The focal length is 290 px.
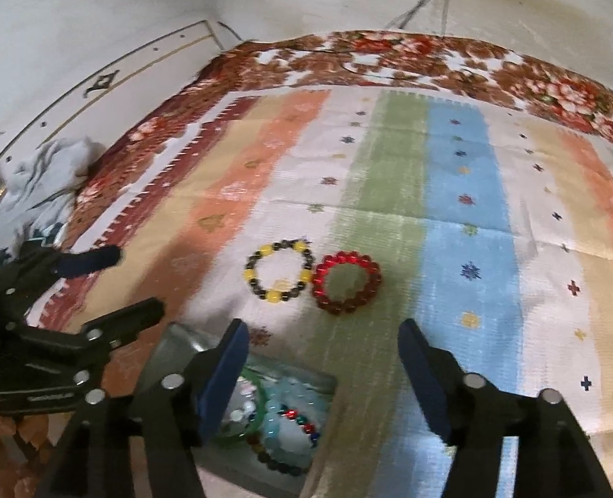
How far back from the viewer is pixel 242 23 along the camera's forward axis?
920 mm

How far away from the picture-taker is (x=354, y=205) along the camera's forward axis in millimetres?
352

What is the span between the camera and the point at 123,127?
711 millimetres

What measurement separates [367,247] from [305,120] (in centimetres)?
33.8

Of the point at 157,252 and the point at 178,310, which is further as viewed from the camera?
the point at 157,252

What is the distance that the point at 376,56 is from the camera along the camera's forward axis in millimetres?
714

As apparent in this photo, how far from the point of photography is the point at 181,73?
0.858m

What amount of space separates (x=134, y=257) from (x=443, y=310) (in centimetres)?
39.4

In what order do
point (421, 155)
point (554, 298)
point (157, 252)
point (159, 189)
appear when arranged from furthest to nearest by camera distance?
1. point (159, 189)
2. point (421, 155)
3. point (157, 252)
4. point (554, 298)

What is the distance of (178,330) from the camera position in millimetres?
206

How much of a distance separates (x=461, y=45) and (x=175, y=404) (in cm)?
104.7

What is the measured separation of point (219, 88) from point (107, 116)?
1.231 ft

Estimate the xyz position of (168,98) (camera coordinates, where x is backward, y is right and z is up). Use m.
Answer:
(-0.805, -0.483, 0.518)

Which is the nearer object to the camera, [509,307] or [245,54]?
[509,307]

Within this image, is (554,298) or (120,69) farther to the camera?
(120,69)

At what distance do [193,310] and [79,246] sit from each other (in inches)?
12.11

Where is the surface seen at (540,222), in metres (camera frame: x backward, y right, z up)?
(-0.279, 0.302, 0.036)

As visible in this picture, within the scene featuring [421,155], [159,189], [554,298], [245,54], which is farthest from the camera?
[245,54]

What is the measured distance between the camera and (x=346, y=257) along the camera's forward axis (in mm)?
298

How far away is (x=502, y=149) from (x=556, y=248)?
222 millimetres

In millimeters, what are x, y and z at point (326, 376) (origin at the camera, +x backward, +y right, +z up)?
(-165, 12, -79)

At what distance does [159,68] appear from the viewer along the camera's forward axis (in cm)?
78.2

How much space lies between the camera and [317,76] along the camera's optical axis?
686mm
